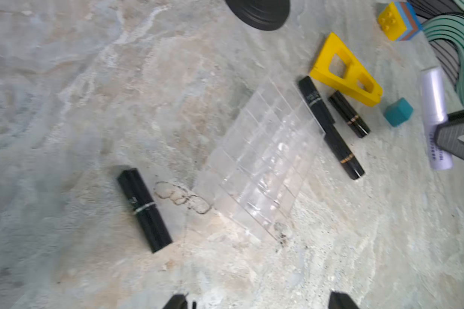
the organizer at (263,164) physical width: 11.3 cm
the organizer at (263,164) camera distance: 31.0 cm
